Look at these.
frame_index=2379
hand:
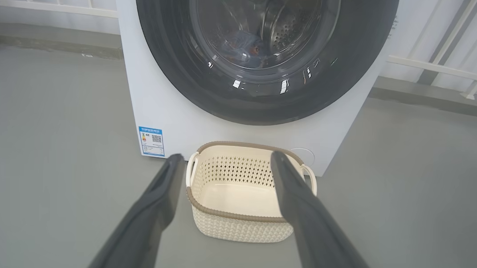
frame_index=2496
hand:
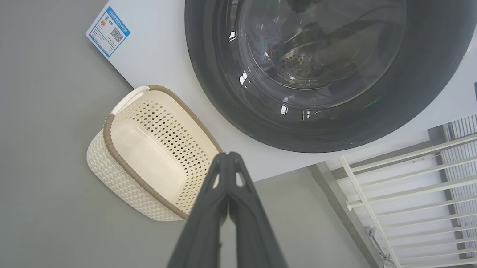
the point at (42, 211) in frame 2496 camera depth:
13.5 inches
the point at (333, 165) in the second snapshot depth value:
70.8 inches
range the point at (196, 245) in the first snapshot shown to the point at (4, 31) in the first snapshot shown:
65.1 inches
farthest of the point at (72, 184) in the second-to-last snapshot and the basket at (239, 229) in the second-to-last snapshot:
The point at (72, 184) in the second-to-last snapshot
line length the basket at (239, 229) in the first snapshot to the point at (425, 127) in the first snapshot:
46.8 inches
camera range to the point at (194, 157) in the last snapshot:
23.5 inches
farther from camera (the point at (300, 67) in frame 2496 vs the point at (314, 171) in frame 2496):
The point at (314, 171) in frame 2496
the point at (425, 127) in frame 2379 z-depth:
44.5 inches
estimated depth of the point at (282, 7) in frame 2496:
15.7 inches
